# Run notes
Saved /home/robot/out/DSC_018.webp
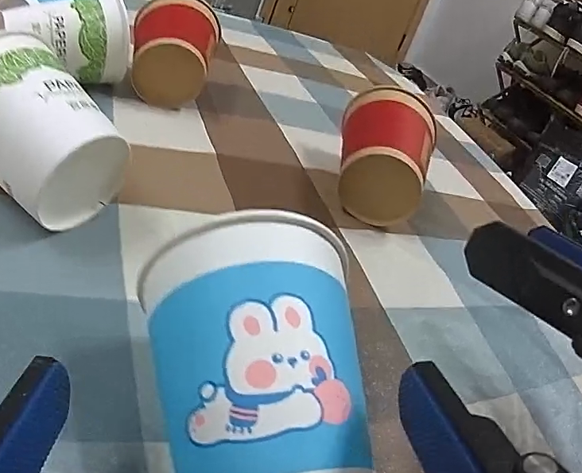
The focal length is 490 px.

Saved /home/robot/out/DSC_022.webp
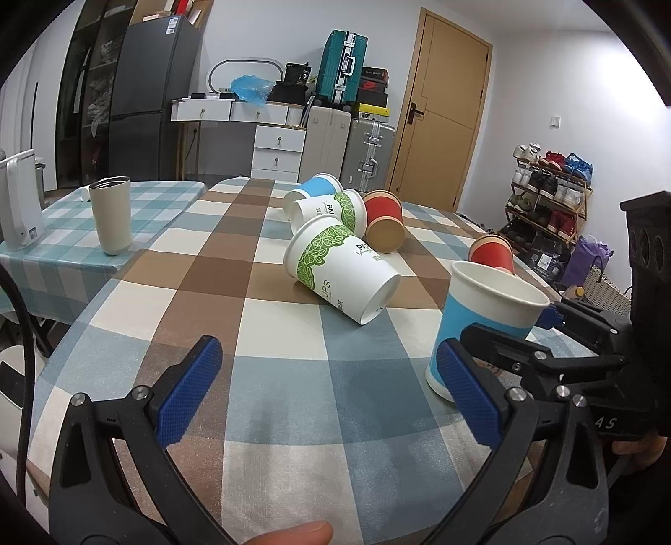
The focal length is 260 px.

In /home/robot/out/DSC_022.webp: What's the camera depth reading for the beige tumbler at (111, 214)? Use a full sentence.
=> From the lens, the beige tumbler at (111, 214) is about 31.8 centimeters away.
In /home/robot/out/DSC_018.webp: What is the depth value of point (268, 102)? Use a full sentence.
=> As far as I can tell, point (268, 102) is 41.9 centimeters from the camera.
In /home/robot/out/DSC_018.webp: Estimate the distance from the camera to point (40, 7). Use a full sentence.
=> From the lens, point (40, 7) is about 27.1 centimeters away.
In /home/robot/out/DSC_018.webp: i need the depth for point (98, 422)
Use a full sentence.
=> The distance between the lens and point (98, 422) is 14.6 centimeters.
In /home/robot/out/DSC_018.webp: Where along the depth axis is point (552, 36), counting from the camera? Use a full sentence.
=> Seen from the camera, point (552, 36) lies at a depth of 159.5 centimeters.
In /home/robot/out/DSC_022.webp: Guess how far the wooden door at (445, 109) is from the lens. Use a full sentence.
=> The wooden door at (445, 109) has a depth from the camera of 208.1 centimeters.
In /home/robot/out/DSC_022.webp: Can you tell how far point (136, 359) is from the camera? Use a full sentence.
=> The z-distance from the camera to point (136, 359) is 13.1 centimeters.
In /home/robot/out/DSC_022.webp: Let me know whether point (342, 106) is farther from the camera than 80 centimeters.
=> yes
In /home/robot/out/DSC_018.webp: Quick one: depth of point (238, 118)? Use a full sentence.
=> Point (238, 118) lies at roughly 36.8 centimeters from the camera.
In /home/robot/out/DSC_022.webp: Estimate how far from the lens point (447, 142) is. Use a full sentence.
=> The distance from the camera to point (447, 142) is 226.1 centimeters.
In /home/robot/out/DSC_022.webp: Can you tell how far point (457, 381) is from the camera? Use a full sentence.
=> The distance from the camera to point (457, 381) is 8.8 centimeters.
